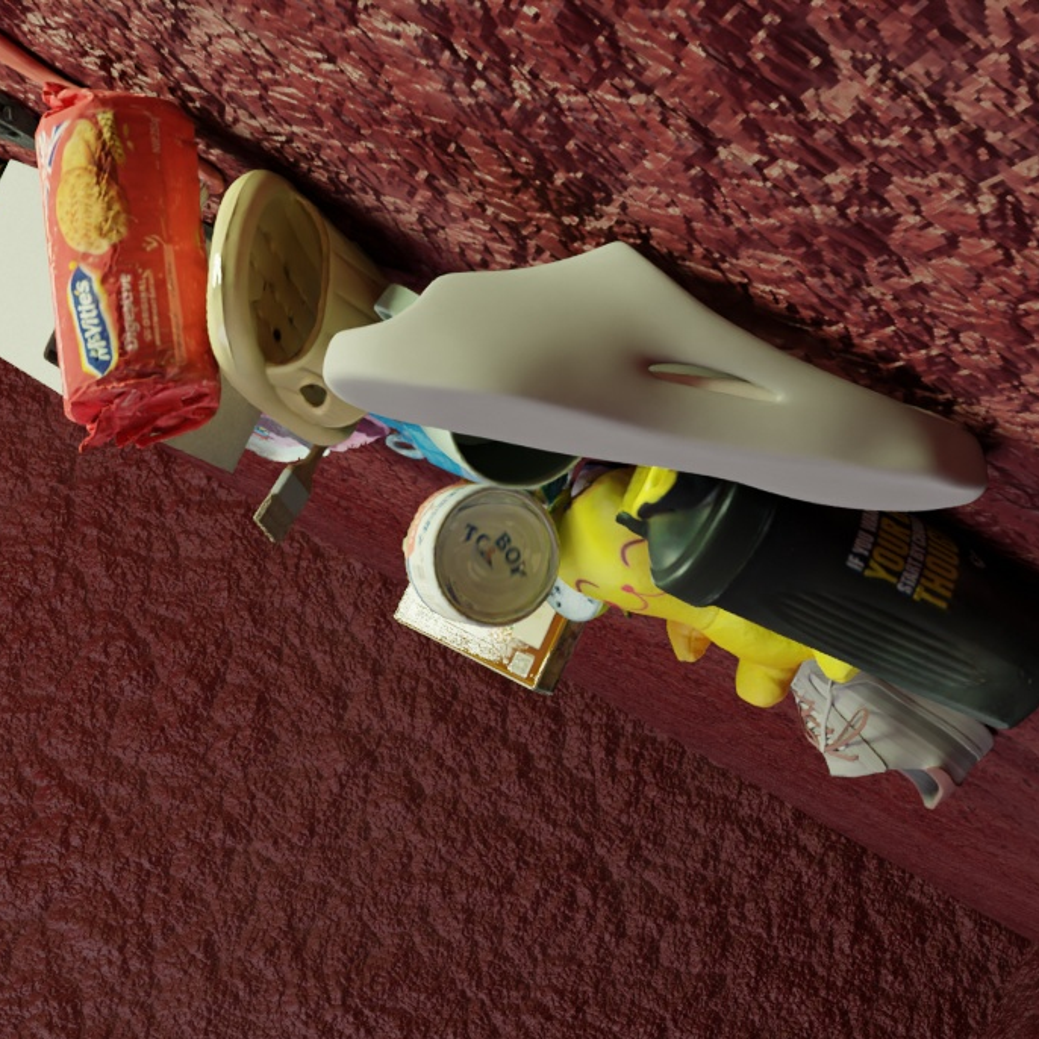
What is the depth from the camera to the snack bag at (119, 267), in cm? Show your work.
Edges: (109, 91), (147, 445)
Real span across the line of sight ≈ 17.4 cm
Span in pixels = sqrt((147 - 109)^2 + (445 - 91)^2) = 356 px
Focal length ≈ 1390 px
Distance from the camera = focal length * real span / span in pixels = 1390 * 17.4 / 356 = 67.9 cm
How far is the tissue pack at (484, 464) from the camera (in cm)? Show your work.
Edges: (391, 426), (577, 463)
Real span across the line of sight ≈ 11.3 cm
Span in pixels = sqrt((577 - 391)^2 + (463 - 426)^2) = 190 px
Distance from the camera = focal length * real span / span in pixels = 1390 * 11.3 / 190 = 82.7 cm
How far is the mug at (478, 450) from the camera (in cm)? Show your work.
Edges: (379, 298), (558, 479)
Real span across the line of sight ≈ 12.7 cm
Span in pixels = sqrt((558 - 379)^2 + (479 - 298)^2) = 255 px
Distance from the camera = focal length * real span / span in pixels = 1390 * 12.7 / 255 = 69.2 cm
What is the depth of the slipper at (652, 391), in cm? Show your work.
Edges: (330, 341), (986, 466)
Real span across the line of sight ≈ 27.0 cm
Span in pixels = sqrt((986 - 330)^2 + (466 - 341)^2) = 668 px
Distance from the camera = focal length * real span / span in pixels = 1390 * 27.0 / 668 = 56.2 cm
